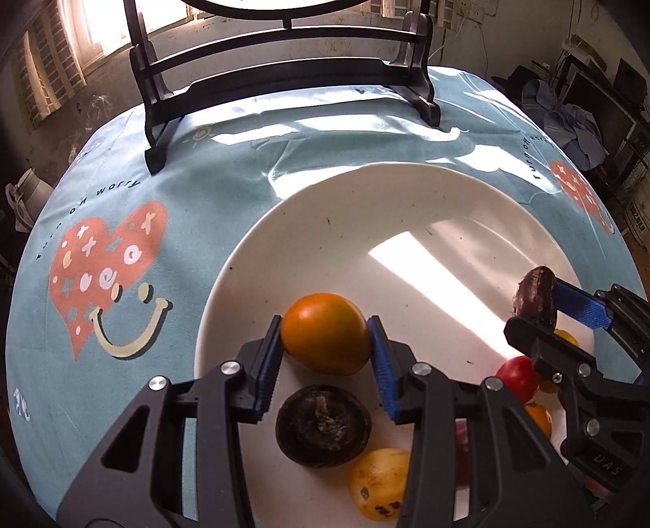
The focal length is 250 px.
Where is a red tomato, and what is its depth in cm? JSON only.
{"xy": [515, 373], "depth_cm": 9.4}
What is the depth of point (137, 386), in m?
0.110
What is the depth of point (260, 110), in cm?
26.3
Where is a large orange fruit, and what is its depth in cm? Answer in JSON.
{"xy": [323, 330], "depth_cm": 9.6}
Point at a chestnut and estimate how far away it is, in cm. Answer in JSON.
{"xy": [323, 426], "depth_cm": 8.8}
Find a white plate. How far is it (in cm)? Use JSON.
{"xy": [427, 248], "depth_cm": 16.0}
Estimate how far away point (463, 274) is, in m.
0.151
